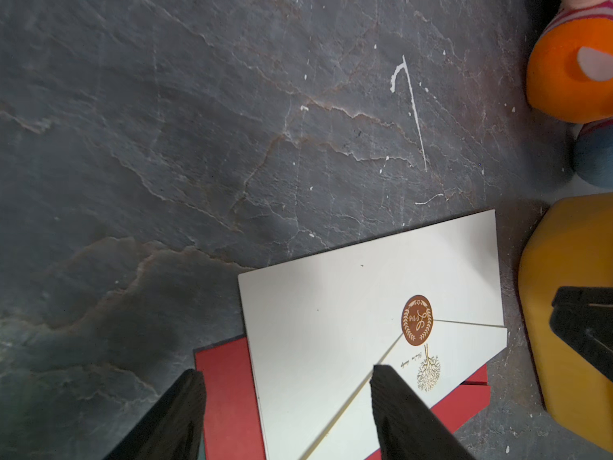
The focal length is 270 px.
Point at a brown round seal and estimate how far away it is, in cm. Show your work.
Position in the image: (416, 314)
Edges: (417, 295), (417, 345)
Size in pixels = 345 - 295 = 50 px
Actual size ~ 3.2 cm
Distance = focal length * actual size / size in pixels = 270 * 3.2 / 50 = 17.3 cm
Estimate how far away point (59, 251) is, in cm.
9.0
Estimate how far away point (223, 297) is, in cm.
11.7
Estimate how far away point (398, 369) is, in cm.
17.5
